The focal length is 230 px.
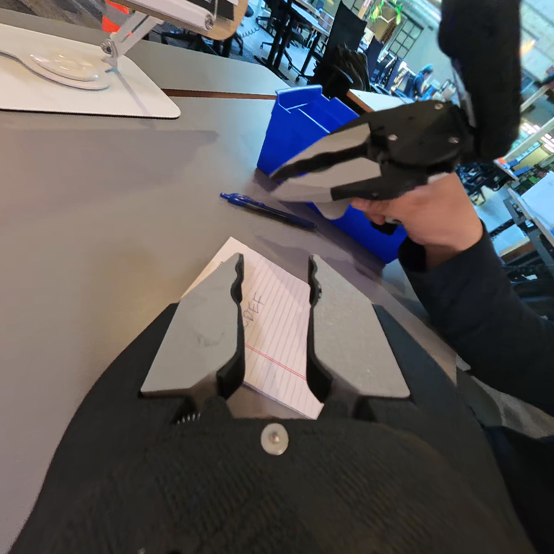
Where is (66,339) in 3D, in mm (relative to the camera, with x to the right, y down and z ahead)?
(-132, 39, 146)

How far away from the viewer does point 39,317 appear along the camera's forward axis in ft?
0.480

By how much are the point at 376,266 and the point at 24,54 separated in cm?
51.1

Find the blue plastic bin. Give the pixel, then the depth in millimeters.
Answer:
(297,132), 305 millimeters

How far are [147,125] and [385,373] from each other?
38.5 centimetres

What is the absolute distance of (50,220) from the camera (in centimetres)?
18.3

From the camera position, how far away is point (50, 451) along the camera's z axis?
118 millimetres

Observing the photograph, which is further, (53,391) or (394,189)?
(394,189)

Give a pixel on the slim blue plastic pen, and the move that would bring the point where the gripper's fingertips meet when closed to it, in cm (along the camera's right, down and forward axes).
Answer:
(267,209), offset (-1.3, -7.5, 15.5)

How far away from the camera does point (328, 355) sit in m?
0.073

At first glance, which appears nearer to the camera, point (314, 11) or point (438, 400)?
point (438, 400)

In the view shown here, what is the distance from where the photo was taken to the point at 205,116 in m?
0.388

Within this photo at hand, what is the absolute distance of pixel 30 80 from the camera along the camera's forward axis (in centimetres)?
25.1

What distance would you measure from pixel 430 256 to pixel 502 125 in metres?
0.144

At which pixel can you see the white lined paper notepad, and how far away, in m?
[278,323], 0.221 m

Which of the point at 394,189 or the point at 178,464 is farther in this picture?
the point at 394,189

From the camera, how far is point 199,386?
0.210 feet

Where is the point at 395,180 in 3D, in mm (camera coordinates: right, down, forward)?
(91, -75, 180)

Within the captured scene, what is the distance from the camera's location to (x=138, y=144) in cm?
27.6

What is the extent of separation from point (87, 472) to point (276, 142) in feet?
1.194

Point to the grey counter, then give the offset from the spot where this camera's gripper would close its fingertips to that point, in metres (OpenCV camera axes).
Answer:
(105, 209), offset (-0.154, -0.046, 0.056)
